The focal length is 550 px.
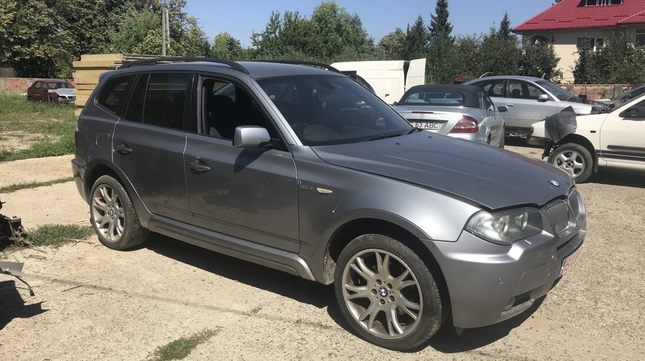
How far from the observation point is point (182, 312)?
418 cm

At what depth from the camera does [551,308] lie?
421 centimetres

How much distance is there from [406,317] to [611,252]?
302 cm

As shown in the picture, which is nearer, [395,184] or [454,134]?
[395,184]

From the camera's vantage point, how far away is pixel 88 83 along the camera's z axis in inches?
494

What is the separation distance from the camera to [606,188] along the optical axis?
342 inches

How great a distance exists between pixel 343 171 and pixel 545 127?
6.86m

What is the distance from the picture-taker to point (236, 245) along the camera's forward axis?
4.31 metres

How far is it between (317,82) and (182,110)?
119 centimetres

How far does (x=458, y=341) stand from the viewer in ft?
12.2

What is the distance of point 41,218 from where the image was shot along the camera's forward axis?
21.9ft

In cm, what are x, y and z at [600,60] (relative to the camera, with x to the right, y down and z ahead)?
(1356, -586, 2700)

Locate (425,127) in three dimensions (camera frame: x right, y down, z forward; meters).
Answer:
(1.64, -0.84, 8.77)

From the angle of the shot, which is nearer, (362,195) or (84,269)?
(362,195)

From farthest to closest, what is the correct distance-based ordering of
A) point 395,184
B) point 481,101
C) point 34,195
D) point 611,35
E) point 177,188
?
point 611,35 > point 481,101 > point 34,195 > point 177,188 > point 395,184

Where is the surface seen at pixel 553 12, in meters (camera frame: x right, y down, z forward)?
(17.65, -12.84, 42.25)

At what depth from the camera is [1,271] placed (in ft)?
11.4

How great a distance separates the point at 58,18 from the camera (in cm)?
4797

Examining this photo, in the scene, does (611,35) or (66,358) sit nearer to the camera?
(66,358)

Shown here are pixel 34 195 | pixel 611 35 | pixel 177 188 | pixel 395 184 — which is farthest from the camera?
pixel 611 35

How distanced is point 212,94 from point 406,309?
8.00 ft

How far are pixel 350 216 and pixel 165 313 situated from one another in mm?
1674

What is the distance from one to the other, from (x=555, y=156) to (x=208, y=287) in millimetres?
6765
